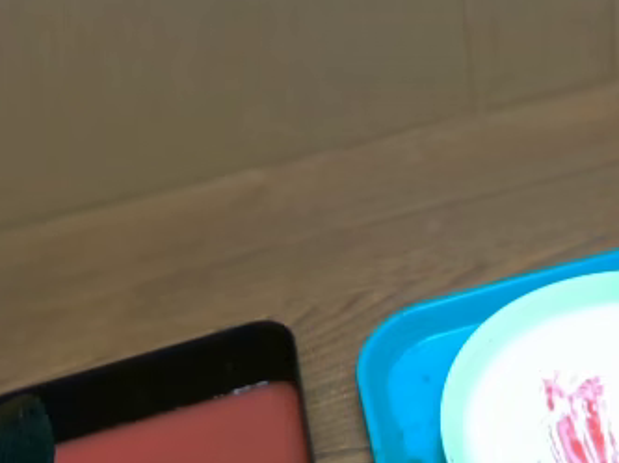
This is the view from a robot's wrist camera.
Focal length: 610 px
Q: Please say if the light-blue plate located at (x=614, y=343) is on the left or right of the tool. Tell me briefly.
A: Hmm, right.
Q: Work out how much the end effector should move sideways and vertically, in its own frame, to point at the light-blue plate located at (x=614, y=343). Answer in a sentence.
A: Move 138 mm right and 123 mm down.
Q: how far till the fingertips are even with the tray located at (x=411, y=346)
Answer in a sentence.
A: I'd say 205 mm.
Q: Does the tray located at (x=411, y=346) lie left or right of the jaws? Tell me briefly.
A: Right for the tray located at (x=411, y=346).
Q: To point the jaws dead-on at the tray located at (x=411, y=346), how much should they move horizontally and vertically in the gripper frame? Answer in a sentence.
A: You'd move 38 mm right and 145 mm down.
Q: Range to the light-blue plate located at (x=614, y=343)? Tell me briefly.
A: Depth: 309 mm.
